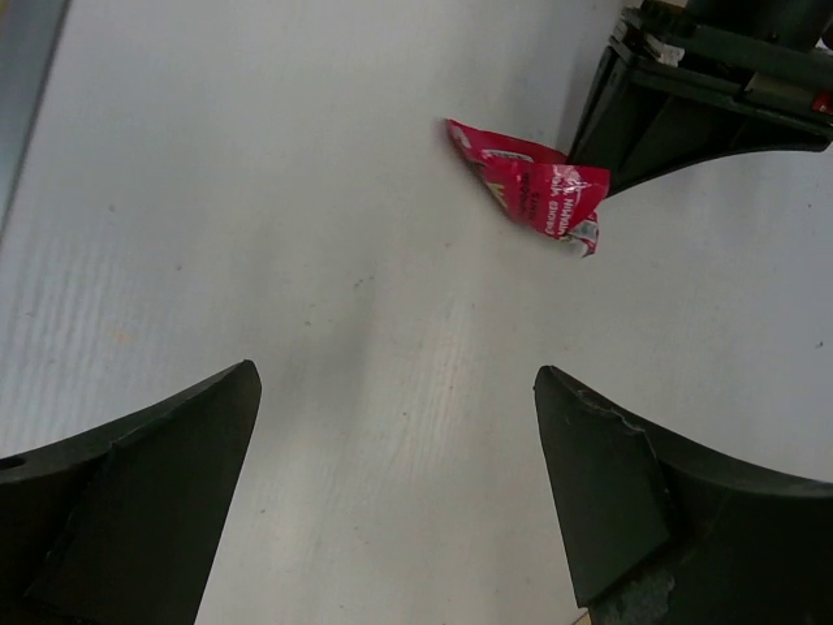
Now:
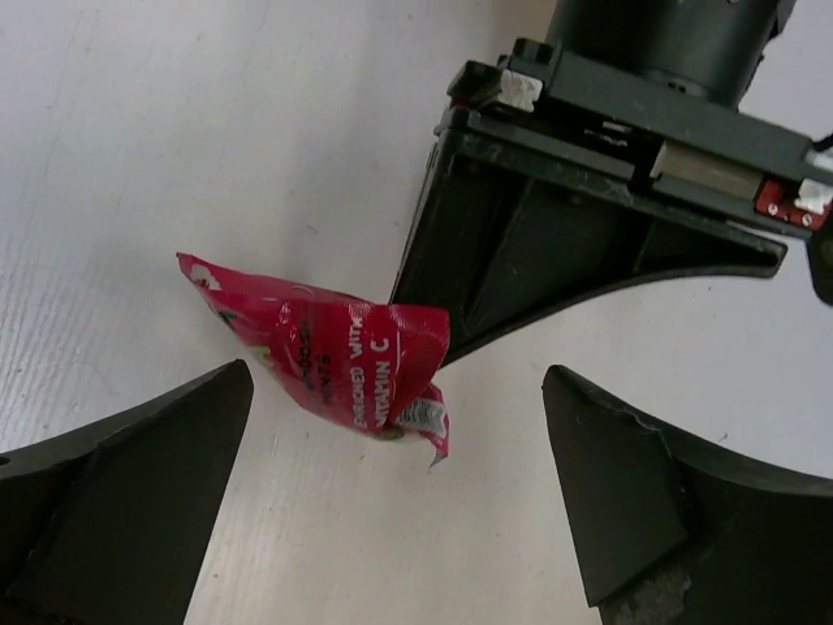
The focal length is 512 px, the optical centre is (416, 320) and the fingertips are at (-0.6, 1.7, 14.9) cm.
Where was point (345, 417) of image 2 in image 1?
[541, 227]
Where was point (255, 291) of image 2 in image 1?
[494, 147]
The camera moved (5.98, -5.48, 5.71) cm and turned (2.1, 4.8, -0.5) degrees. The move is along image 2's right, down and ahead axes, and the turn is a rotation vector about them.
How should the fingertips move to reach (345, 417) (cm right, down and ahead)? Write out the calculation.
Match in image 1: (541, 227)
Lens distortion: small
Without the rotation = (541, 227) rotated by (-2.1, -4.8, 0.5) degrees = (496, 249)
Shift in y = 249 - 417 = -168 px
Pixels from centre = 249 - 320 = -71 px
Depth = (focal length · move down - pixels from centre · move ahead) / shift = (512 · (-5.48) - (-71) · 5.71) / (-168) = (-2805.76 - (-405.41)) / (-168) = -2400.35 / (-168) = 14.3 cm
Right of the camera = (x - centre x) · depth / focal length = (345 - 416) · 14.3 / 512 = -2.0 cm
Down from the camera = (y - centre y) · depth / focal length = (417 - 320) · 14.3 / 512 = 2.7 cm
From the fingertips = (right, down, depth) - fingertips = (-2.0, 2.7, 14.3) - (-0.6, 1.7, 14.9) = (-1.4, 1.0, -0.6) cm
Would the fingertips close on that exact spot? yes
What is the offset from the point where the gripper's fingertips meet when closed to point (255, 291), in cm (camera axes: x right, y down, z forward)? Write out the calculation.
Match in image 1: (494, 147)
Lens distortion: small
Without the rotation = (494, 147) rotated by (-2.1, -4.8, 0.5) degrees = (451, 170)
Shift in x = 451 - 255 = 196 px
Pixels from centre = 451 - 416 = 35 px
Depth = (focal length · move right - pixels from centre · move ahead) / shift = (512 · 5.98 - 35 · 5.71) / 196 = (3061.76 - 199.85) / 196 = 2861.91 / 196 = 14.6 cm
Right of the camera = (x - centre x) · depth / focal length = (255 - 416) · 14.6 / 512 = -4.6 cm
Down from the camera = (y - centre y) · depth / focal length = (291 - 320) · 14.6 / 512 = -0.8 cm
From the fingertips = (right, down, depth) - fingertips = (-4.6, -0.8, 14.6) - (-0.6, 1.7, 14.9) = (-4.0, -2.5, -0.3) cm
Would the fingertips close on that exact spot? no
